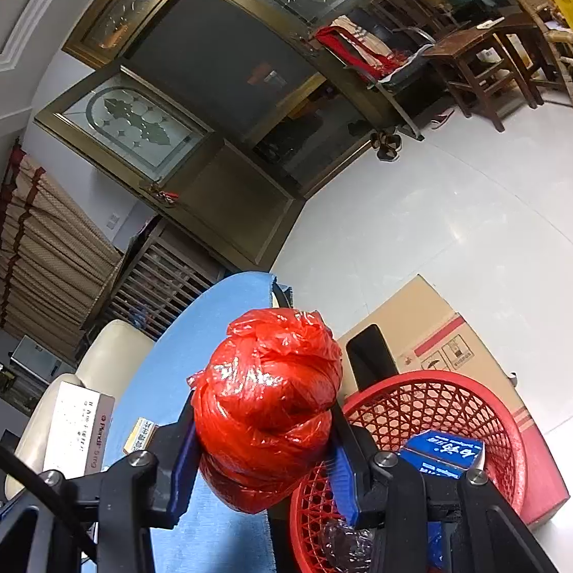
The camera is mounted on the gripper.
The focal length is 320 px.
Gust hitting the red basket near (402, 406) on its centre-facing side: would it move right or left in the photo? Right
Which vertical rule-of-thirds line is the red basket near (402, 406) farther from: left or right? Left
